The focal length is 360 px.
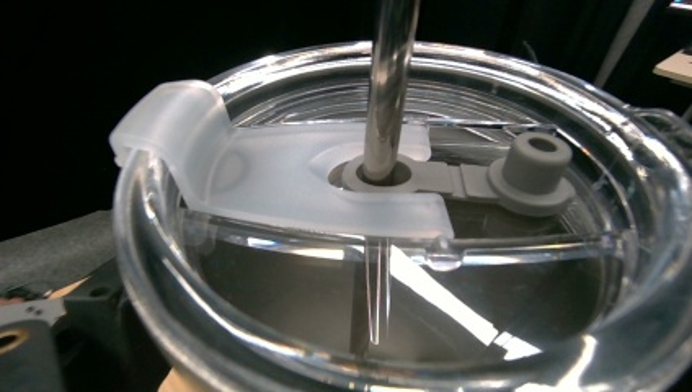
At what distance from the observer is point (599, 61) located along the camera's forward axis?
64.44 inches

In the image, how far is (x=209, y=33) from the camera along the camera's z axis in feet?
3.32

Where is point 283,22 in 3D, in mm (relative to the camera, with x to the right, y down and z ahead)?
(-192, -537, 1093)

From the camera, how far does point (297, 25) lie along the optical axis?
3.679ft

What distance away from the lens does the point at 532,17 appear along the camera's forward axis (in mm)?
1391

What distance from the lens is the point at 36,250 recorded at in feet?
4.29

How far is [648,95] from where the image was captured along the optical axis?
1.58 metres

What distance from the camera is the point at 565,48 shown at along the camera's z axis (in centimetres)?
163.8

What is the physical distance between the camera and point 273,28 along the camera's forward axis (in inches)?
43.01

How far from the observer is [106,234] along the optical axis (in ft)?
4.41
